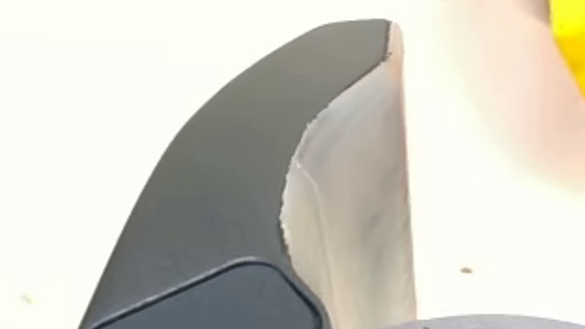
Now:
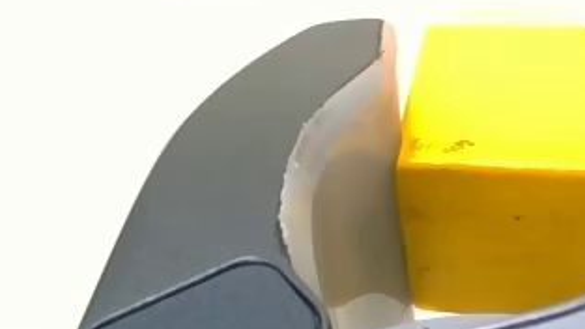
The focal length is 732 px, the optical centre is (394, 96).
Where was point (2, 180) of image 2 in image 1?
[107, 112]
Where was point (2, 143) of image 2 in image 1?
[116, 76]
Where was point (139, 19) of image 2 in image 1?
out of view
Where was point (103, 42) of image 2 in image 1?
out of view
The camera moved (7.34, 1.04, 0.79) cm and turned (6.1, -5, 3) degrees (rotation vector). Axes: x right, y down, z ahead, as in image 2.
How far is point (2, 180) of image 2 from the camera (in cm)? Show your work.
Same point in image 1: (107, 112)
Lens distortion: small
Corrected for the turn = (107, 112) rotated by (-6.1, 5, -3) degrees = (179, 202)
Shift in x = 179 − 2 = 177 px
Pixels from centre = 179 − 394 = -215 px
Depth = (focal length × move right − pixels from centre × move ahead) ÷ shift = (732 × 7.34 − (-215) × 0.79) ÷ 177 = (5372.88 − (-169.85)) ÷ 177 = 5542.73 ÷ 177 = 31.3 cm
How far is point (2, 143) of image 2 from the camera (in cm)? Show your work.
Same point in image 1: (116, 76)
Lens distortion: small
Corrected for the turn = (116, 76) rotated by (-6.1, 5, -3) degrees = (187, 166)
Shift in x = 187 − 2 = 185 px
Pixels from centre = 187 − 394 = -207 px
Depth = (focal length × move right − pixels from centre × move ahead) ÷ shift = (732 × 7.34 − (-207) × 0.79) ÷ 185 = (5372.88 − (-163.53)) ÷ 185 = 5536.41 ÷ 185 = 29.9 cm
